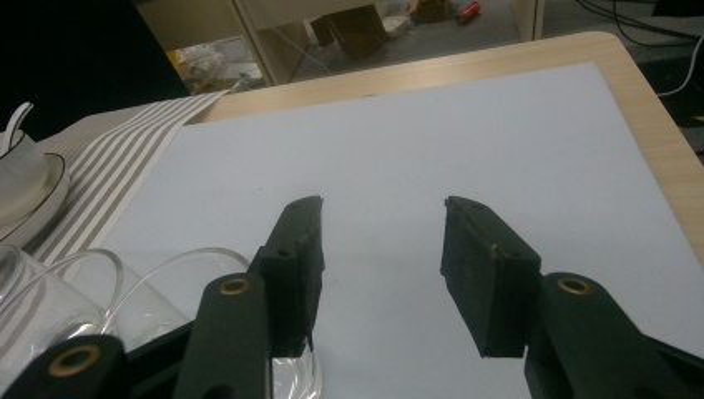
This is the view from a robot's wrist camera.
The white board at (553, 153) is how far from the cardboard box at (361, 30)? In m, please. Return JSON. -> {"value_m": 1.776}
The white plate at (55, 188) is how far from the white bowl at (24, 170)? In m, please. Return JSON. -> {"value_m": 0.039}
